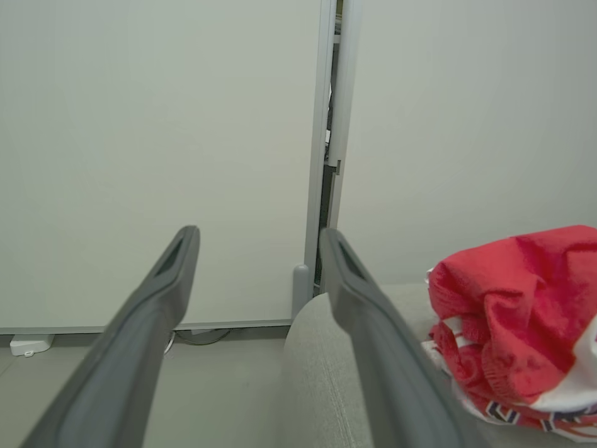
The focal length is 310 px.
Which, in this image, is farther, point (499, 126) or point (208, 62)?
point (499, 126)

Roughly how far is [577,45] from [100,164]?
3.435 feet

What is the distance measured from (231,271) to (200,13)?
550 millimetres

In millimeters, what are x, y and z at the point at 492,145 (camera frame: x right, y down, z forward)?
(438, -178, 741)

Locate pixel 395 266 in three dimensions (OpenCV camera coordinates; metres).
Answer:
(0.246, 0.110, 0.824)

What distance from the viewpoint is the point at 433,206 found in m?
0.775

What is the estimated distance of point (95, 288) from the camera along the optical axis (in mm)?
697

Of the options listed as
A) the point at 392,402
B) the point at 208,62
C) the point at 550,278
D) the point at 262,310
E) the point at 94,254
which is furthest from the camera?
the point at 262,310

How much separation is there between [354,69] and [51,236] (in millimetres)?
754

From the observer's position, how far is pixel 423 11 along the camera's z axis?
612 millimetres

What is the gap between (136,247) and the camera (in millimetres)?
680

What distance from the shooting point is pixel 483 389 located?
0.263m

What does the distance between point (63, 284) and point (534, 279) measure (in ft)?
2.840

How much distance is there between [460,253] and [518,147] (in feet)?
2.059

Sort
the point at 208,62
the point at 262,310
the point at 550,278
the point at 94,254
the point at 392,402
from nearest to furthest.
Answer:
the point at 392,402, the point at 550,278, the point at 208,62, the point at 94,254, the point at 262,310

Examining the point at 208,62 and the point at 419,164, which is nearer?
the point at 208,62

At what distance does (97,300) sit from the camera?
710 millimetres

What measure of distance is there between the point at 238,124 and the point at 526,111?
0.636 m

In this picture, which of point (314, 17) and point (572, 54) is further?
point (572, 54)

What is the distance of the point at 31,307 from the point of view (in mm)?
683

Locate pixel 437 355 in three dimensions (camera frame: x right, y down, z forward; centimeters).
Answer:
(13.9, 13.2, 32.5)

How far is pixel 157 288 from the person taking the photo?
0.251 feet

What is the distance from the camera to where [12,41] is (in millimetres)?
496
